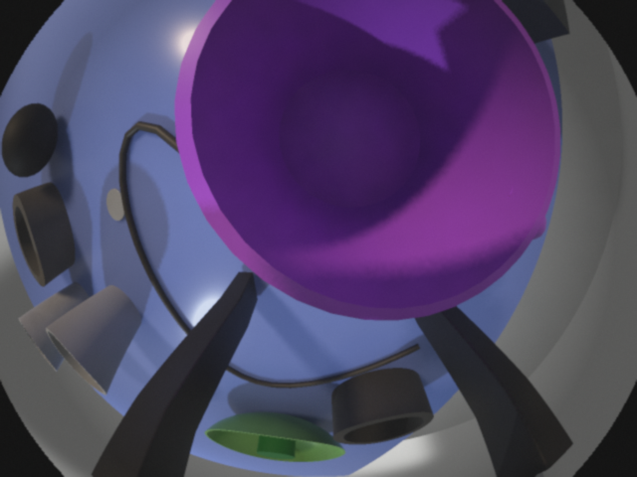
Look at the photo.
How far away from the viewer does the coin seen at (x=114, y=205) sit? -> 103 mm
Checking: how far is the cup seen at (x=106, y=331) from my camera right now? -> 97 mm
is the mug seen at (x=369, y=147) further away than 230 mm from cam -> Nope
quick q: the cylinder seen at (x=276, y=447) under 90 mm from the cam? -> Nope
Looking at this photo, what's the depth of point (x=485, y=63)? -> 30 mm
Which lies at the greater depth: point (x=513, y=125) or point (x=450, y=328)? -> Point (x=450, y=328)
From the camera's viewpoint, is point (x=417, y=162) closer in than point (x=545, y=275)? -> Yep
